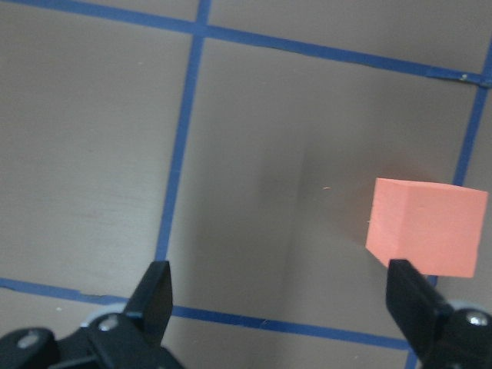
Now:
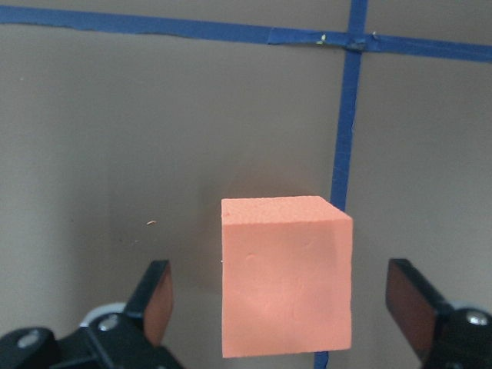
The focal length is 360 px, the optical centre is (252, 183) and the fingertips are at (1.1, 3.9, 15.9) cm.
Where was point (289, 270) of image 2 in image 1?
[443, 220]
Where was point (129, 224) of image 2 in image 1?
[311, 187]
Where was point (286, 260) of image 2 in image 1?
[442, 214]
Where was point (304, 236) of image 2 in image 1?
[455, 199]
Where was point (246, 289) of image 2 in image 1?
[414, 229]
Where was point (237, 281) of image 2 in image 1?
[410, 223]
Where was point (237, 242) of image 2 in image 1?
[414, 198]
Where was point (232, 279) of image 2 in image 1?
[407, 221]
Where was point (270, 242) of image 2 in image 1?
[434, 201]
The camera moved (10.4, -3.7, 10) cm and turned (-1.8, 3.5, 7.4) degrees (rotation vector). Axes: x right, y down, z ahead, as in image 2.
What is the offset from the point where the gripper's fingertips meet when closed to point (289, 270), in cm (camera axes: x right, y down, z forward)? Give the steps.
Match in image 1: (443, 220)
Lens distortion: small
Corrected for the turn = (443, 220) rotated by (1.8, -3.5, -7.4) degrees = (418, 185)
Parallax in x = 418 - 289 = 129 px
Pixels from centre = 418 - 252 = 166 px
Depth = (focal length * move right - pixels from centre * move ahead) / parallax = (360 * 10.4 - 166 * 10) / 129 = (3744 - 1660) / 129 = 2084 / 129 = 16.2 cm
Right of the camera = (x - centre x) * depth / focal length = (289 - 252) * 16.2 / 360 = 1.7 cm
Down from the camera = (y - centre y) * depth / focal length = (270 - 183) * 16.2 / 360 = 3.9 cm
From the fingertips = (right, down, depth) - fingertips = (1.7, 3.9, 16.2) - (1.1, 3.9, 15.9) = (0.6, 0.0, 0.3) cm
Is that point where the fingertips would close? yes
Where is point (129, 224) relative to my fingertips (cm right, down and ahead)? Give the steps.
Match in image 1: (311, 187)
Lens distortion: small
Corrected for the turn = (311, 187) rotated by (1.8, -3.5, -7.4) degrees = (288, 170)
Parallax in x = 288 - 129 = 159 px
Pixels from centre = 288 - 252 = 36 px
Depth = (focal length * move right - pixels from centre * move ahead) / parallax = (360 * 10.4 - 36 * 10) / 159 = (3744 - 360) / 159 = 3384 / 159 = 21.3 cm
Right of the camera = (x - centre x) * depth / focal length = (129 - 252) * 21.3 / 360 = -7.3 cm
Down from the camera = (y - centre y) * depth / focal length = (224 - 183) * 21.3 / 360 = 2.4 cm
From the fingertips = (right, down, depth) - fingertips = (-7.3, 2.4, 21.3) - (1.1, 3.9, 15.9) = (-8.4, -1.5, 5.4) cm
Is that point where the fingertips would close? no
